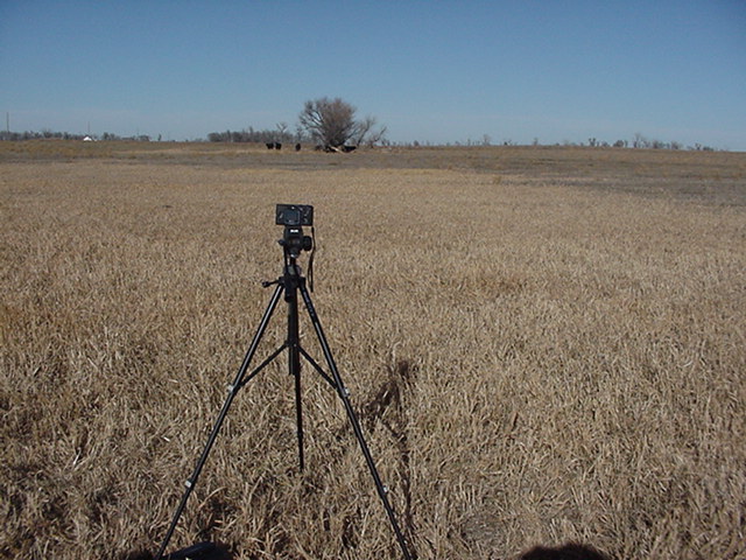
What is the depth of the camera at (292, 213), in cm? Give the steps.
Edges: (275, 214), (314, 216)
Physical size ≈ 17.2 cm
Size in the image = √((314 − 275)² + (216 − 214)²) = 39 px
Focal length ≈ 590 px
Distance from the camera = focal length × physical size / size in the image = 590 × 17.2 / 39 = 260.2 cm
